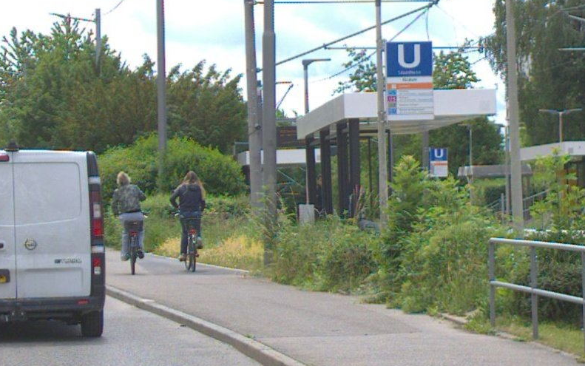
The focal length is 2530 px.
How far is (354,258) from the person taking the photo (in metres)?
36.9

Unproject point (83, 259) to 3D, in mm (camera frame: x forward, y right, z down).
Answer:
(24831, -2049, 740)

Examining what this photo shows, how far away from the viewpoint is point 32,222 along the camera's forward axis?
24.8 metres

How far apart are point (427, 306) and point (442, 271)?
151 centimetres

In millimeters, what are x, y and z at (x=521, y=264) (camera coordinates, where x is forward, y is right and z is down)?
(28686, 2584, 910)

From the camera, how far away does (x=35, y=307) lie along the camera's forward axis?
2466 centimetres

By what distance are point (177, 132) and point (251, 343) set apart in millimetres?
54116

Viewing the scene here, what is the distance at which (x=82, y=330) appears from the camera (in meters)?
27.0

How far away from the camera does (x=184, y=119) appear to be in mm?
74936

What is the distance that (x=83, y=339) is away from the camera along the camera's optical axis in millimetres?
25607

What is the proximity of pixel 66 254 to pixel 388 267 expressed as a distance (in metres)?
11.4

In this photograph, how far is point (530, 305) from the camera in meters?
26.3

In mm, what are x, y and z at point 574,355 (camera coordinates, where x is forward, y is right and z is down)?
(21114, 2338, 1423)

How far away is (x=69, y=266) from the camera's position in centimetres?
2481

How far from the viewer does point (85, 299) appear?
24815 millimetres
